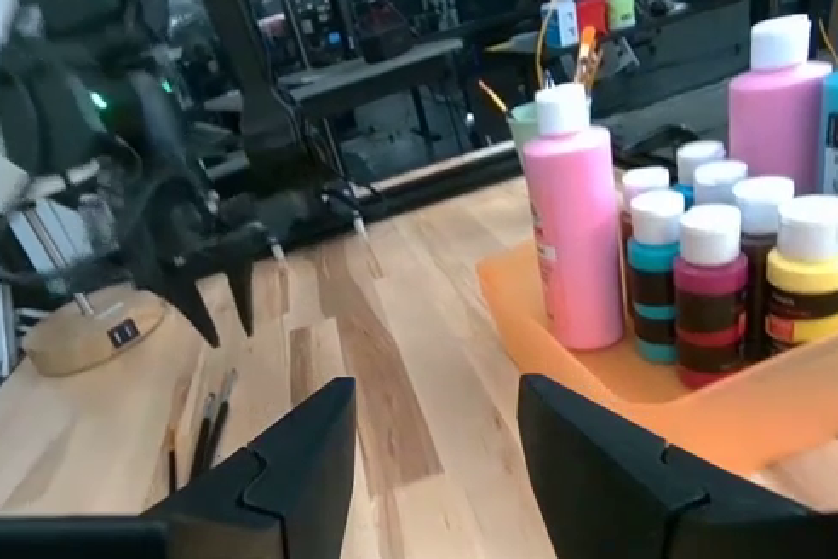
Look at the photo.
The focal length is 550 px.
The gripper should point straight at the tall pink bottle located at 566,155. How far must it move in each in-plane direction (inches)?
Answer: right: 3 / up: 1
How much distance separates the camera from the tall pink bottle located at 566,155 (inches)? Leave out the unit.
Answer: 12
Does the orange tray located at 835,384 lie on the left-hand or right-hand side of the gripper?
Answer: right
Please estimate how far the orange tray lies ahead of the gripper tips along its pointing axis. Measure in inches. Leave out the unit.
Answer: 4
